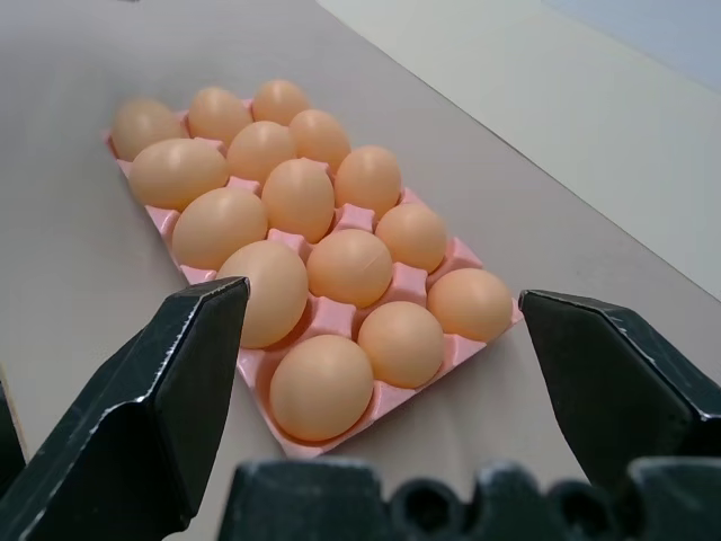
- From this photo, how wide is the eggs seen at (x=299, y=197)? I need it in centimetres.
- 3.9 cm
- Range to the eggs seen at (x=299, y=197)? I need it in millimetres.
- 233 mm
